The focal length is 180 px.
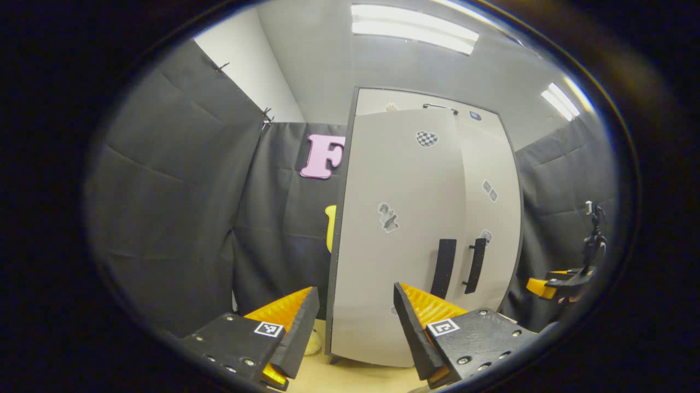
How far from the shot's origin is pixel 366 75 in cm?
163.2

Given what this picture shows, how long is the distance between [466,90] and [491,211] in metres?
2.370

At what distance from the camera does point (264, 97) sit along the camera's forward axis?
4.596 feet

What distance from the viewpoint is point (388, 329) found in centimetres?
33.1

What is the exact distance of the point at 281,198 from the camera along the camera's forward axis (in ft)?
3.140

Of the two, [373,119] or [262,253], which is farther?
[262,253]

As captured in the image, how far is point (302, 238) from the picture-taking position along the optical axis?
0.900 meters

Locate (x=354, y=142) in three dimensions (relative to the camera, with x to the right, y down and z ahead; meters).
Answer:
(0.014, -0.180, 0.452)

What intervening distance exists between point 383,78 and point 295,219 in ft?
7.000

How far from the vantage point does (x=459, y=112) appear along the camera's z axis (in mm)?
439

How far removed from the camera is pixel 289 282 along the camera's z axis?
82.5 cm

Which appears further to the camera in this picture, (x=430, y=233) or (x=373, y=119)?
(x=373, y=119)

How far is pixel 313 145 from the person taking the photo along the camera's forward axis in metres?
1.069

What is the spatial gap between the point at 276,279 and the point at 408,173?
0.898 metres

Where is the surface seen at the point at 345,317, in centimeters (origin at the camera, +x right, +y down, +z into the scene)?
(-1.0, 34.6, 35.7)

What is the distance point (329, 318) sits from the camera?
0.360 m

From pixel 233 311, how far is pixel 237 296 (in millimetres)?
129

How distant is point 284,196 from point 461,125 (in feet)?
3.100

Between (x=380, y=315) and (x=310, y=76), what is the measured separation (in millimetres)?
2591

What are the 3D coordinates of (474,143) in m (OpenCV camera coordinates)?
(0.388, -0.198, 0.412)

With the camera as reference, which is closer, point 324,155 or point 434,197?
point 434,197

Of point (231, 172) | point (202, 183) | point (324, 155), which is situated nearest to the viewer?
point (202, 183)

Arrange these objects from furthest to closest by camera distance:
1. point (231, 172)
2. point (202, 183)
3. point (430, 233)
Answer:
point (231, 172) → point (202, 183) → point (430, 233)
